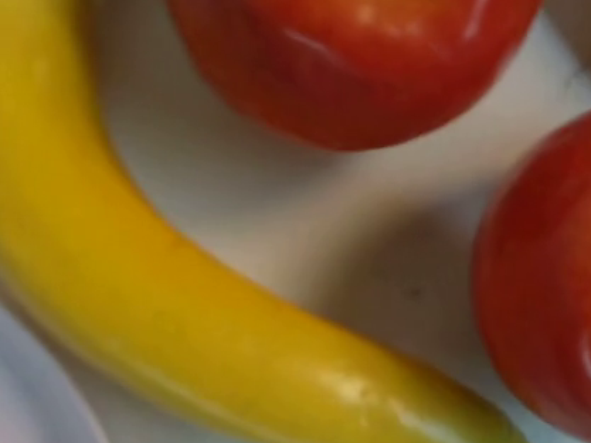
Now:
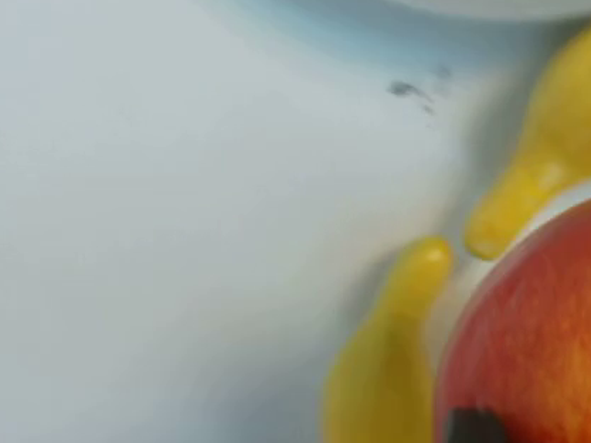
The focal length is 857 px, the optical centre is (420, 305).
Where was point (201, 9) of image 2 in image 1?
out of view
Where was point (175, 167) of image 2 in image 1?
out of view
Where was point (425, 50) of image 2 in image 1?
out of view
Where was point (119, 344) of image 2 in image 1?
out of view
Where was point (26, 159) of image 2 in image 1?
out of view
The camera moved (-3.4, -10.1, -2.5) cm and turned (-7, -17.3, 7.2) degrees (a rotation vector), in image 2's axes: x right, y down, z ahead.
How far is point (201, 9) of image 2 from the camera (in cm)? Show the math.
Same point in image 1: out of view, so can't triangulate
Depth by eye ≈ 23.1 cm
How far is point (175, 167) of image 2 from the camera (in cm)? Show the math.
Same point in image 1: out of view, so can't triangulate
Depth by eye ≈ 24.5 cm
